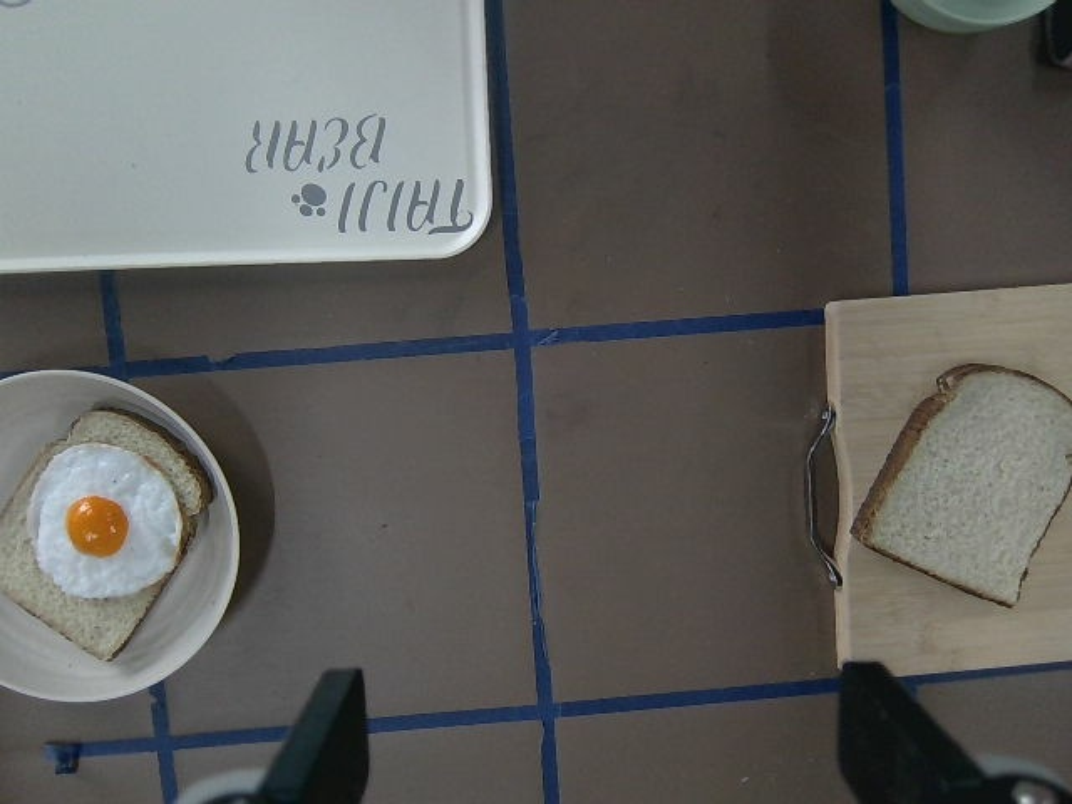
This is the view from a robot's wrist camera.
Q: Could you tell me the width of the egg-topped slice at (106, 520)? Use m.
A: around 0.089 metres
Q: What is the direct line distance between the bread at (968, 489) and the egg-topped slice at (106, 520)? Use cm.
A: around 50.8 centimetres
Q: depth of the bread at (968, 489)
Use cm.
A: around 46.6 centimetres
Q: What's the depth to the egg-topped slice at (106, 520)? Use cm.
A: around 45.0 centimetres
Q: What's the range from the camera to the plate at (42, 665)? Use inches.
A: around 18.5 inches
